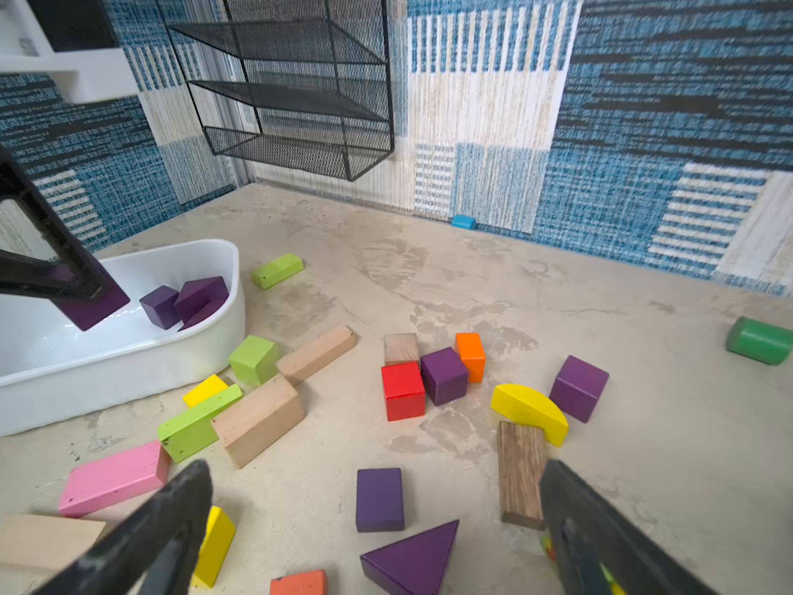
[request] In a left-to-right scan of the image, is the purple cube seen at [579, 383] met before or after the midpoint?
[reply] after
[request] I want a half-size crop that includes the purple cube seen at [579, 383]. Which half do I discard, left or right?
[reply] left
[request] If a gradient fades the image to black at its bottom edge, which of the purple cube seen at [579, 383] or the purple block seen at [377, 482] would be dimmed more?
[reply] the purple block
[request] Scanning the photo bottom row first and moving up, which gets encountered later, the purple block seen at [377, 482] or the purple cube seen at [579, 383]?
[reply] the purple cube
